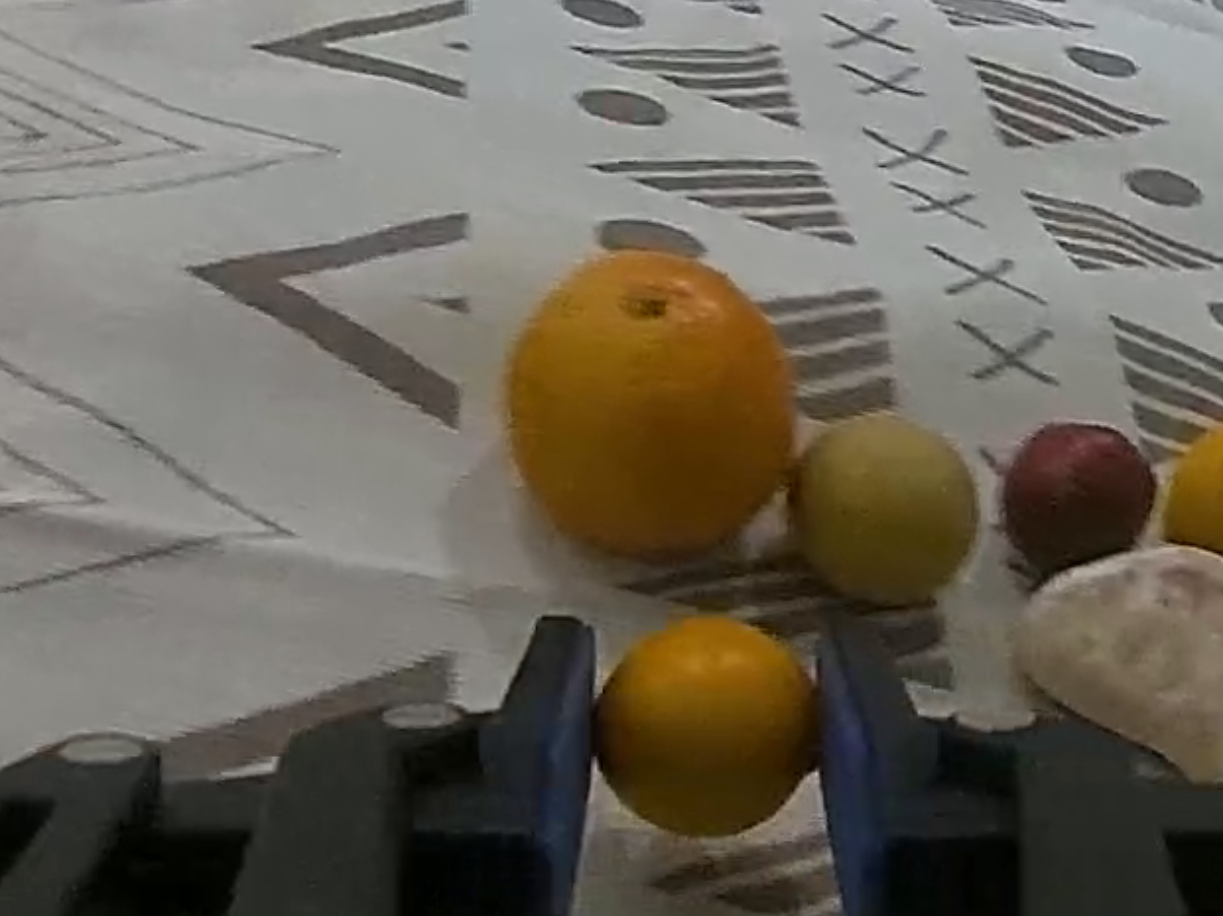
Suppose a haze effect is added that grows stronger toward the top of the picture; which of the larger orange at (646, 383) or the small orange at (711, 702) looks hazier?
The larger orange

If an outpainting tool extended the scene outward past the larger orange at (646, 383), away from the yellow-green fruit at (887, 507), which border would grow, left or right?
Left

Would the larger orange at (646, 383) have a smaller row number than the small orange at (711, 702) in an image array where row 0 is the top?
Yes

Which side of the frame should the arm head for if it wants to avoid the yellow-green fruit at (887, 507): right or left?
Left

